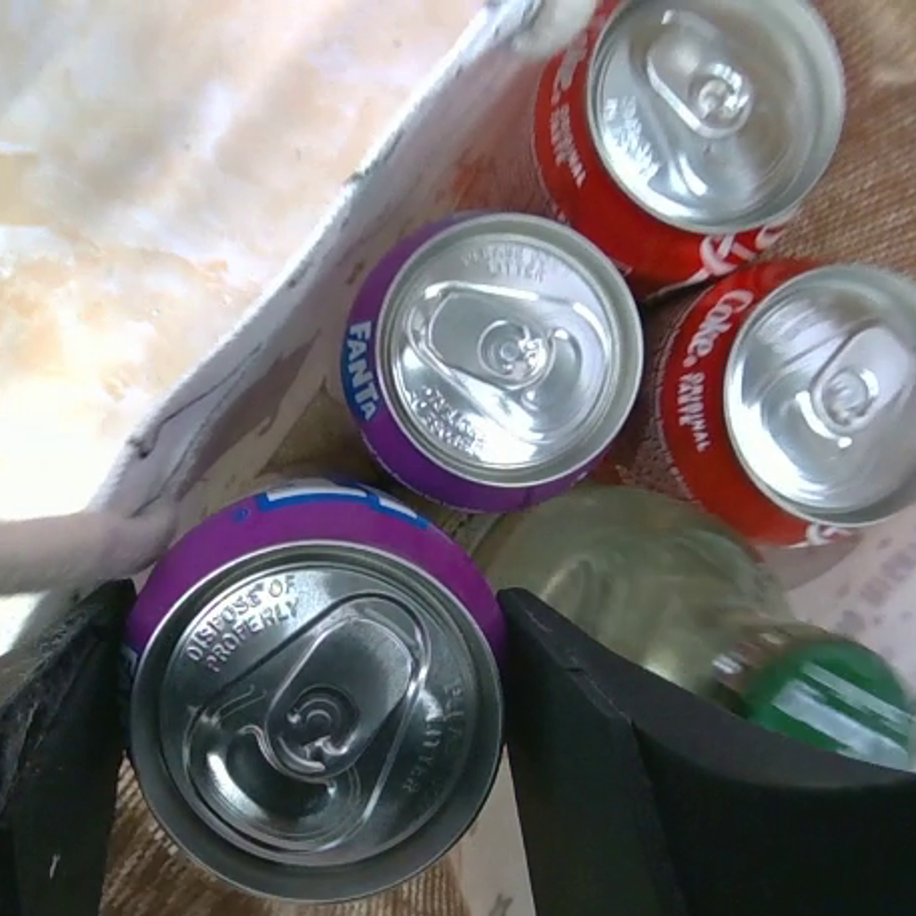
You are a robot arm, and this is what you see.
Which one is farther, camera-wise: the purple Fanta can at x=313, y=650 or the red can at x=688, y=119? red can
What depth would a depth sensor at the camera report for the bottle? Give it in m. 0.145
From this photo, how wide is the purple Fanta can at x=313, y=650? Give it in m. 0.054
